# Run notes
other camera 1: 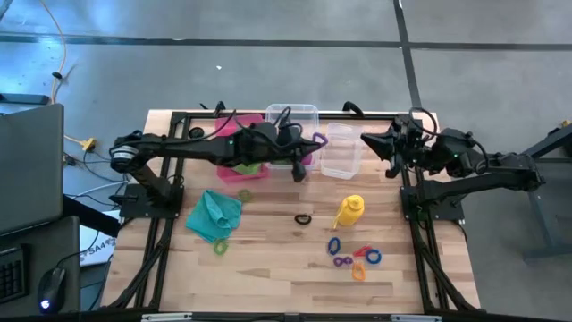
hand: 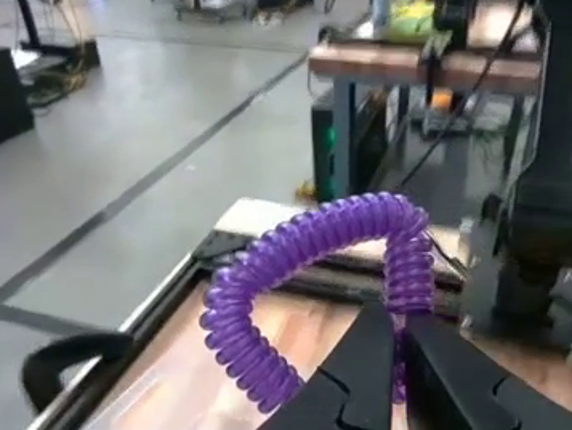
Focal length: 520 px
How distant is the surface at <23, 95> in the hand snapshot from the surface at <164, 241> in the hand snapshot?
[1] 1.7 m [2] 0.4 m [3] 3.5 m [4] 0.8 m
1
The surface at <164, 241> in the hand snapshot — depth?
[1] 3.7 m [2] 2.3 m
2
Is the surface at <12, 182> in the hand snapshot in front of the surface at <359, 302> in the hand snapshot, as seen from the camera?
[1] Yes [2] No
2
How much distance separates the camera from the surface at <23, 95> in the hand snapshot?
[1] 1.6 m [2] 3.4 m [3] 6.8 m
2
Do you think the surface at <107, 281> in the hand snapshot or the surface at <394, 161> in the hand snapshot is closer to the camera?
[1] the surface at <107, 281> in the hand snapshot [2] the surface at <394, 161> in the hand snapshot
1
